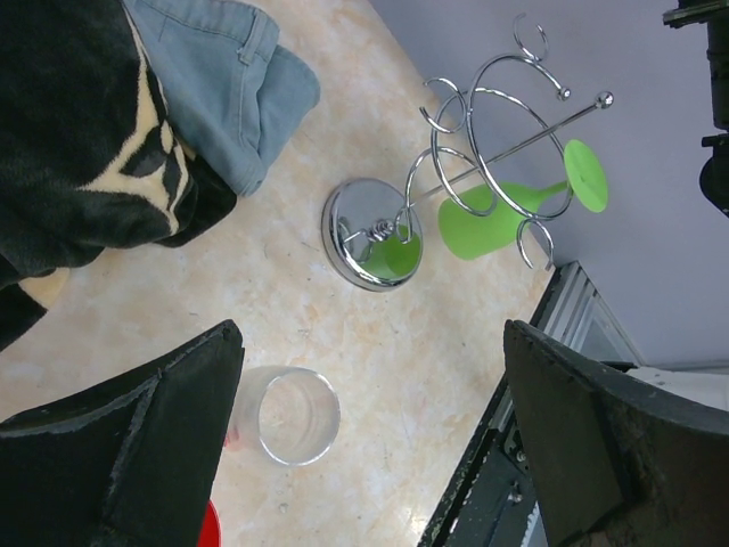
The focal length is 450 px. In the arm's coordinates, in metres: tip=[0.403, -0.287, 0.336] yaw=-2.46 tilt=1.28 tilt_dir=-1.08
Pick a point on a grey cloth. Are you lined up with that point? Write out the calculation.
Grey cloth: at (239, 91)
Where the gripper would land if lowered straight down: (188, 397)
Gap right in the picture ≈ -0.003 m
Gap up in the picture ≈ 0.301 m
Picture right, in the arm's axes = (cos(yaw), sin(yaw)) = (cos(-2.46), sin(-2.46)) = (-0.777, -0.630)
Picture up, in the arm's axes = (-sin(yaw), cos(yaw)) = (0.630, -0.777)
Move = gap right * picture right + gap up * picture up = -0.003 * (-0.777, -0.630) + 0.301 * (0.630, -0.777) = (0.192, -0.232) m
Goal = tip + move = (0.403, -0.287) + (0.192, -0.232) = (0.595, -0.519) m
Length of the move = sqrt(0.192^2 + (-0.232)^2) = 0.301 m
Lined up (within 0.02 m)? 0.301 >= 0.02, so no
